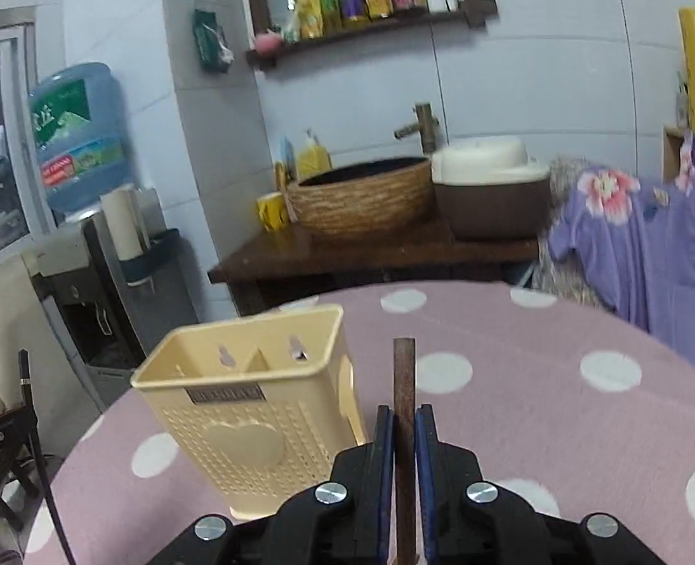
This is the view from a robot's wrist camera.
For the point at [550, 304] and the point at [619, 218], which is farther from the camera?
The farther one is the point at [619, 218].
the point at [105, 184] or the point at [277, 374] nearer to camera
I'd say the point at [277, 374].
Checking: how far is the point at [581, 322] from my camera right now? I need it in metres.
Close to 0.42 metres.
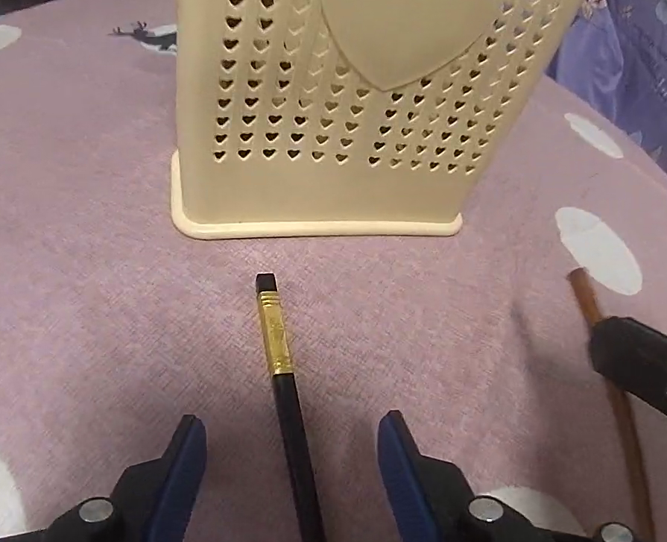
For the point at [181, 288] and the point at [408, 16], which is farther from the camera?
The farther one is the point at [181, 288].
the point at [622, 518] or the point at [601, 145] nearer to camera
I'd say the point at [622, 518].
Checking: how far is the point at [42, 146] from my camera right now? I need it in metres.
Close to 0.19 metres.
